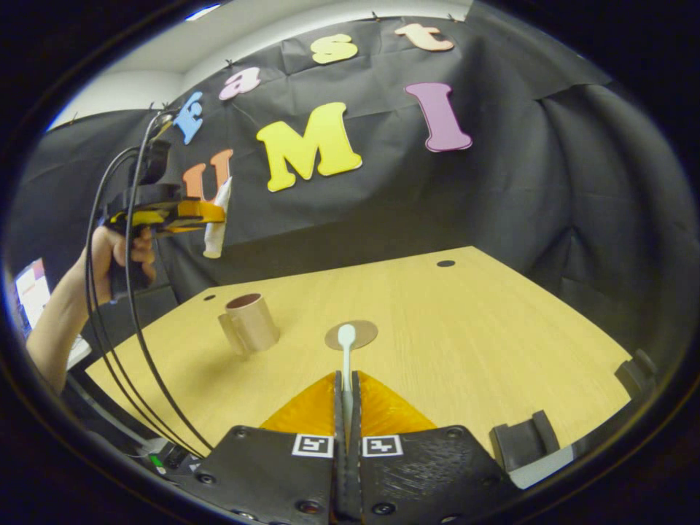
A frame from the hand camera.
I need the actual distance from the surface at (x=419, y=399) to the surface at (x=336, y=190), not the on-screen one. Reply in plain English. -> Estimated: 0.676 m.
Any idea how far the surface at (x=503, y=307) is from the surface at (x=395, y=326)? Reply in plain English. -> The distance is about 0.190 m.
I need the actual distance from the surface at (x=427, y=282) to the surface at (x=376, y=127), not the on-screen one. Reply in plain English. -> I get 0.567 m.
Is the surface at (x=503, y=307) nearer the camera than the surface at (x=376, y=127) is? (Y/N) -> Y
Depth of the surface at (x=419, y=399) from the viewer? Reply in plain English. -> That's 0.196 m.
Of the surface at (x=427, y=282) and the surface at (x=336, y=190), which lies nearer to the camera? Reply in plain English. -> The surface at (x=427, y=282), I think.
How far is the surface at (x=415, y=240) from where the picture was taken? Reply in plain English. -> 0.717 m.
